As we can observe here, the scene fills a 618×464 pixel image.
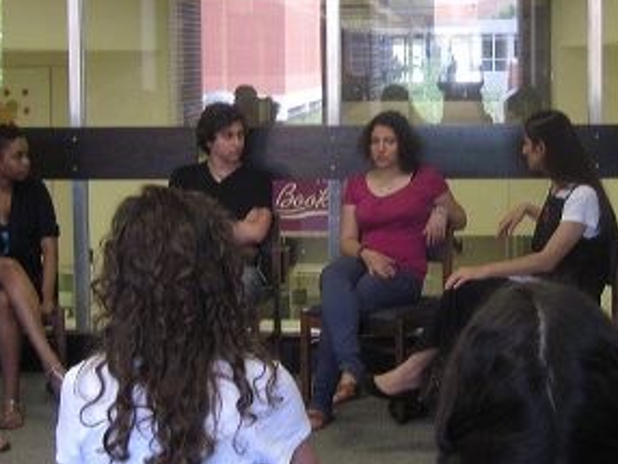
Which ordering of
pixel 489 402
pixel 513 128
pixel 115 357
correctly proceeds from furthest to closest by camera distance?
pixel 513 128, pixel 115 357, pixel 489 402

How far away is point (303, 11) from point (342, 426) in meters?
2.24

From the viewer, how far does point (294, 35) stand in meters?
5.74

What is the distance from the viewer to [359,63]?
566 centimetres

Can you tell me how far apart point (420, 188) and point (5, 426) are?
2.08m

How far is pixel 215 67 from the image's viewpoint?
19.3ft

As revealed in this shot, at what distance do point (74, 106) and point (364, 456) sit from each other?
2576mm

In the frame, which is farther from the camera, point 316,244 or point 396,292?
point 316,244

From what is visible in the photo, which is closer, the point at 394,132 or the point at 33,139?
the point at 394,132

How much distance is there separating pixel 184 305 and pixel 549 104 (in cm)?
399

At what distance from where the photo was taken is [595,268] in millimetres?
4358

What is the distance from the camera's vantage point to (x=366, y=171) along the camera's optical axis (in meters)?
5.32

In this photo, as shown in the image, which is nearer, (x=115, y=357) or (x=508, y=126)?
(x=115, y=357)

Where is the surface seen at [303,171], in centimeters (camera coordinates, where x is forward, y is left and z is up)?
(563, 3, 32)

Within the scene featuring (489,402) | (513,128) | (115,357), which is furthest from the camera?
(513,128)

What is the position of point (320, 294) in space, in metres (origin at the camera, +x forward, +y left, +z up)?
(4.72, -0.06, -0.27)

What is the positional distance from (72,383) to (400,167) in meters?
3.12

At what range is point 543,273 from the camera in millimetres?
4291

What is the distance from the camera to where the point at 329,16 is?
561 centimetres

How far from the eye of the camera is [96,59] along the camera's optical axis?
5.87 meters

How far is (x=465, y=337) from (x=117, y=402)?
96 centimetres

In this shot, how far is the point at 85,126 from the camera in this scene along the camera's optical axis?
5823mm

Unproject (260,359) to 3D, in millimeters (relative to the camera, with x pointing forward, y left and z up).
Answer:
(2059, 89, -236)
